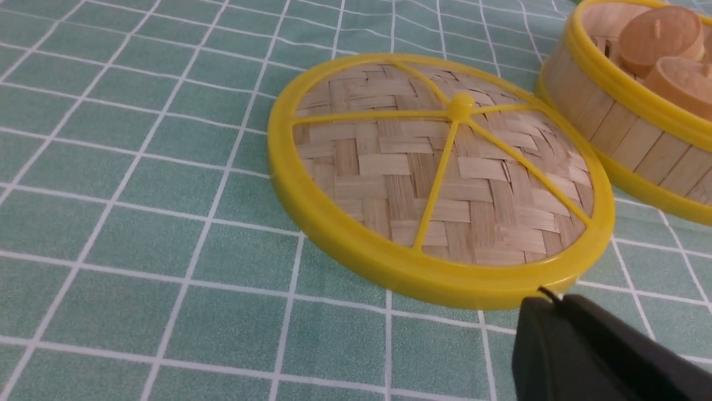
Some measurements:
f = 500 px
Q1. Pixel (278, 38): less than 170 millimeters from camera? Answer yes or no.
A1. No

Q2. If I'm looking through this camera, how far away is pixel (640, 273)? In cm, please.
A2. 29.6 centimeters, roughly.

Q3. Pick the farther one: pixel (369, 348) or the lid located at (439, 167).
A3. The lid located at (439, 167) is further.

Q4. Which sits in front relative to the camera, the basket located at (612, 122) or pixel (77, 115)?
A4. Pixel (77, 115) is closest.

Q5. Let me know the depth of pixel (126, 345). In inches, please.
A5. Around 7.9 inches.

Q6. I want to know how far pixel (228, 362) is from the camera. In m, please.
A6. The camera is 0.204 meters from pixel (228, 362).

